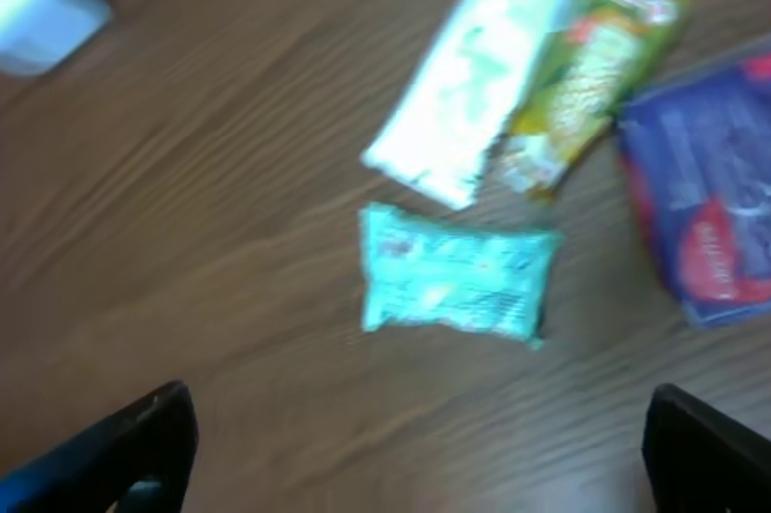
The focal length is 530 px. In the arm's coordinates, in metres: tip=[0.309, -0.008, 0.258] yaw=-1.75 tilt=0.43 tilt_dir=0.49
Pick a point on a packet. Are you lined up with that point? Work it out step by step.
Packet: pixel (456, 276)
Where the gripper would land: (525, 237)
Error right in the image ≈ -0.042 m
Error up in the image ≈ -0.027 m
Image right, in the arm's axes = (cos(yaw), sin(yaw)) = (cos(-1.75), sin(-1.75)) = (-0.178, -0.984)
Image up, in the arm's axes = (-sin(yaw), cos(yaw)) = (0.984, -0.178)
Move = error right × image right + error up × image up = -0.042 × (-0.178, -0.984) + (-0.027) × (0.984, -0.178) = (-0.019, 0.046) m
Target = tip + move = (0.309, -0.008) + (-0.019, 0.046) = (0.290, 0.038) m
Length of the move = √((-0.019)² + 0.046²) = 0.050 m
Lined up (within 0.02 m)? 0.050 ≥ 0.02, so no
